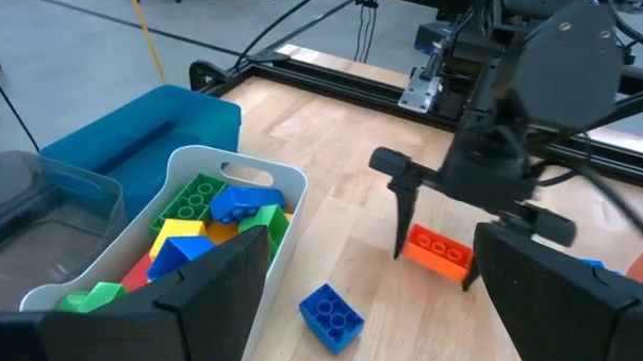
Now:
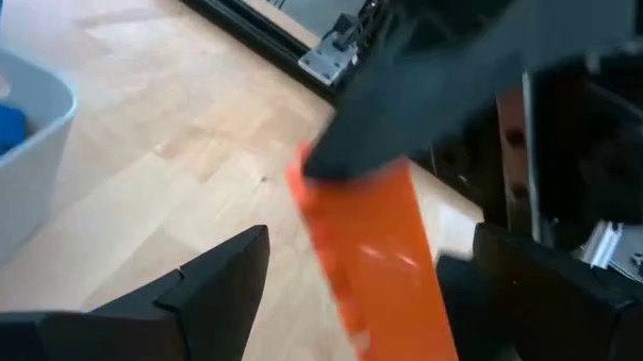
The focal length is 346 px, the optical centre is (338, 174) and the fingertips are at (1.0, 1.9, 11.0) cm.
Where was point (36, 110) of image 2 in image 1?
[287, 189]
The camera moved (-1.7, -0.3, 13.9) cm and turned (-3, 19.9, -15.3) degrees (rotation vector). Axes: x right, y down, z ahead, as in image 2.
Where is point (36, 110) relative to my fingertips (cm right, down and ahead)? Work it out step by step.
In image 1: (287, 189)
Lens distortion: small
With the camera's turn undone = (287, 189) rotated by (3, -19.9, 15.3) degrees = (153, 138)
Parallax in x = 153 − 36 = 117 px
Pixels from centre = 153 − 338 = -185 px
Depth = (focal length × move right − pixels from centre × move ahead) / parallax = (346 × (-1.7) − (-185) × 13.9) / 117 = (-588.2 − (-2571.5)) / 117 = 1983.3 / 117 = 17.0 cm
Right of the camera ≈ -15.0 cm
Down from the camera ≈ -3.2 cm
Offset = (right, down, depth) − fingertips = (-15.0, -3.2, 17.0) − (1.0, 1.9, 11.0) = (-16.0, -5.1, 6.0) cm
Between the fingers? no
